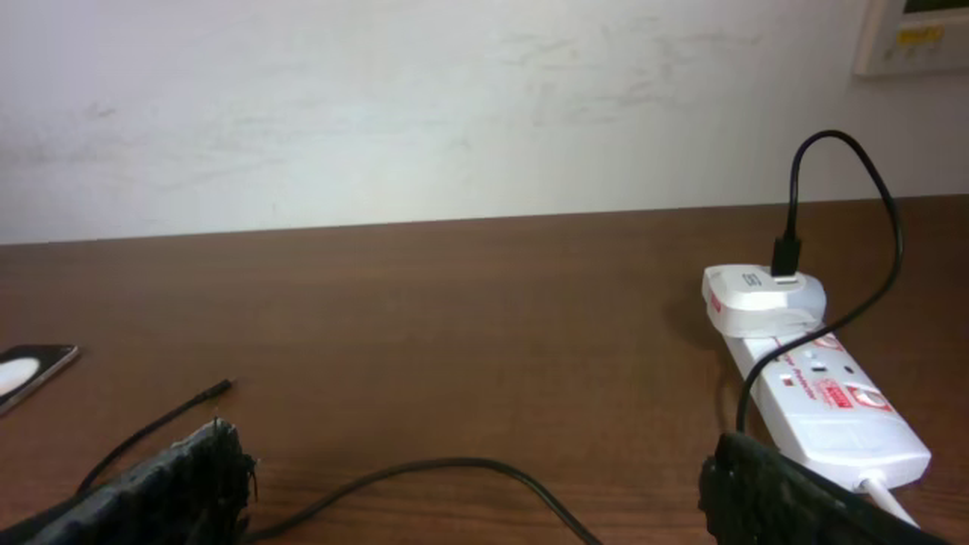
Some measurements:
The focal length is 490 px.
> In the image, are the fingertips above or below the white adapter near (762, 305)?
Below
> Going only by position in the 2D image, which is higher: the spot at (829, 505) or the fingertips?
The fingertips
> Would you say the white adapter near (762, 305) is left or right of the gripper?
Right
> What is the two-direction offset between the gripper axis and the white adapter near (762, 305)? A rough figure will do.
Right by 19 centimeters, down by 9 centimeters
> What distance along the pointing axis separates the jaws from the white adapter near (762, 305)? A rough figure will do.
22 centimeters
